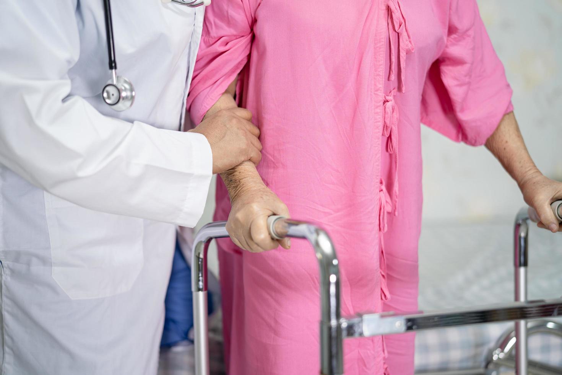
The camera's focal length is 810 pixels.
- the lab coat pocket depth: 113.8 centimetres
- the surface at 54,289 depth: 111.6 centimetres
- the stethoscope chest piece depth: 107.4 centimetres
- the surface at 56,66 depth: 100.3 centimetres
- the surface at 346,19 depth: 112.9 centimetres
